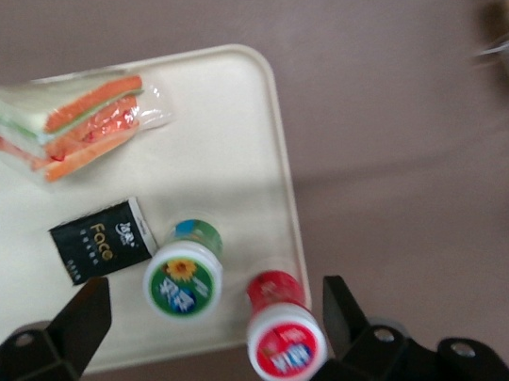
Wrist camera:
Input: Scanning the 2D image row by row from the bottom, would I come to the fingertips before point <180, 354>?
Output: No.
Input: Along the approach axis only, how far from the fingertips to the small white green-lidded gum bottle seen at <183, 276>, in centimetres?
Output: I'd say 9.8 cm.
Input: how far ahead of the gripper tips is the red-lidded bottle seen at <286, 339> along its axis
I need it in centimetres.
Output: Approx. 8.9 cm.
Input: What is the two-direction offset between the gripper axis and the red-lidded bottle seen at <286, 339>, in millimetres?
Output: The sideways and vertical offset from the gripper's axis to the red-lidded bottle seen at <286, 339> is 40 mm to the right and 88 mm down.
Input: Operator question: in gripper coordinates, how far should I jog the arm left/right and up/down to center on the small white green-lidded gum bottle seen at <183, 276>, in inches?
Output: The gripper should go 1.3 in to the left and 1.8 in down.
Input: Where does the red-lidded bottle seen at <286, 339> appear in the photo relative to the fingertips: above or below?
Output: The red-lidded bottle seen at <286, 339> appears below the fingertips in the photo.
